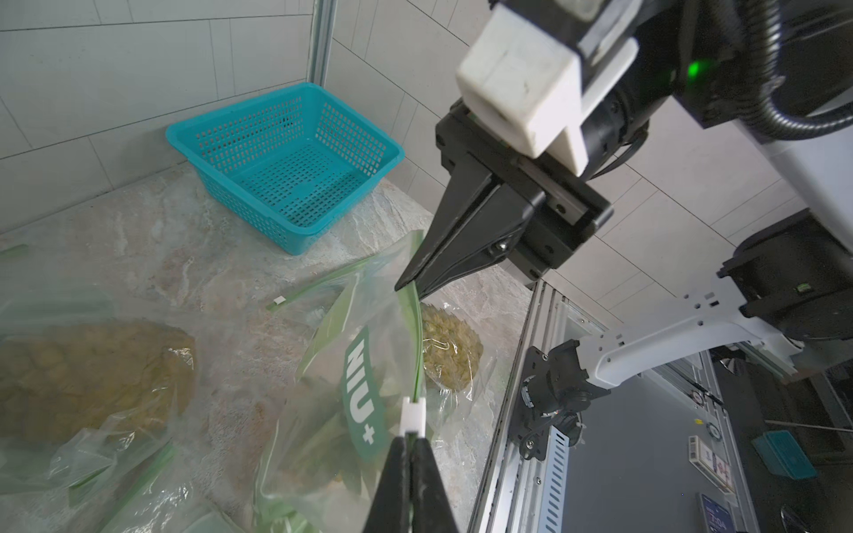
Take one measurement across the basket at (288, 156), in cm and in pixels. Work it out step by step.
Physical size ≈ 26.8 cm
Edges: (238, 103), (347, 212)
Size in pixels = √((347 - 238)² + (212 - 103)²) = 154 px
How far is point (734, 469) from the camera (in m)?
0.658
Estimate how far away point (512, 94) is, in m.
0.080
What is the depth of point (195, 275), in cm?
43.5
